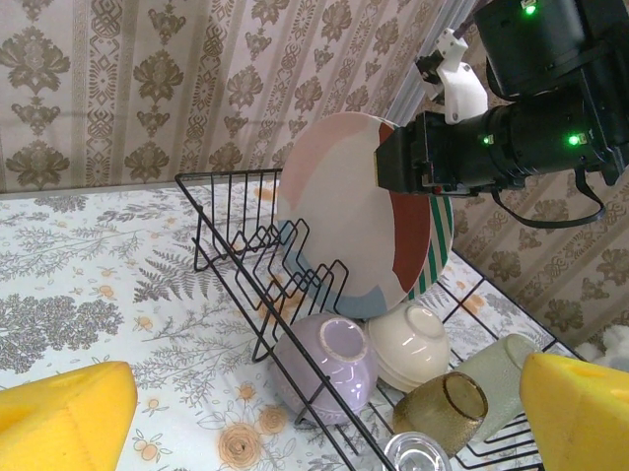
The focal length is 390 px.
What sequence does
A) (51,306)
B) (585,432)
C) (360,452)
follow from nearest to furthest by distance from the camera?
1. (585,432)
2. (360,452)
3. (51,306)

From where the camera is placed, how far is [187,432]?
34.7cm

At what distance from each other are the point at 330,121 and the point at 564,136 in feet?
0.975

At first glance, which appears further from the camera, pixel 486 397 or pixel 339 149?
pixel 339 149

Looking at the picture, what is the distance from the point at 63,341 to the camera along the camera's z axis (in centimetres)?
36.7

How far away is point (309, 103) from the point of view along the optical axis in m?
0.734

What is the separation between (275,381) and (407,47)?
0.721 metres

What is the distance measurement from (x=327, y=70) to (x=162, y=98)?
30.9 centimetres

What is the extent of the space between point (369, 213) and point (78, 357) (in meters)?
0.337

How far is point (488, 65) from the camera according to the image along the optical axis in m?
0.260

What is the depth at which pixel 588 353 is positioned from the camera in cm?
64.7

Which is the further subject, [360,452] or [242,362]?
[242,362]

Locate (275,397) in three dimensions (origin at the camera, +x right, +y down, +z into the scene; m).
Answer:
(-0.041, 0.172, 0.406)

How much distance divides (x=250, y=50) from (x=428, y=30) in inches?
16.62

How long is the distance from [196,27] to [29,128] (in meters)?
0.247

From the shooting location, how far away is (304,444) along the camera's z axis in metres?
0.378

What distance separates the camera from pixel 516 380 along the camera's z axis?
0.378m

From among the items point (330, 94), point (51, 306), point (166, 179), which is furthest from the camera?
point (330, 94)

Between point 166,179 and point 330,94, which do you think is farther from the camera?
point 330,94

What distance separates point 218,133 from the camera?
65.1cm

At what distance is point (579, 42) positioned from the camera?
0.225 m

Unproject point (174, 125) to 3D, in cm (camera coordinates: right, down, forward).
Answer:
(-21.6, -16.9, 59.0)

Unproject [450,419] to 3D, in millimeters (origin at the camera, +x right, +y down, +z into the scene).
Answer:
(125, 170, 351)
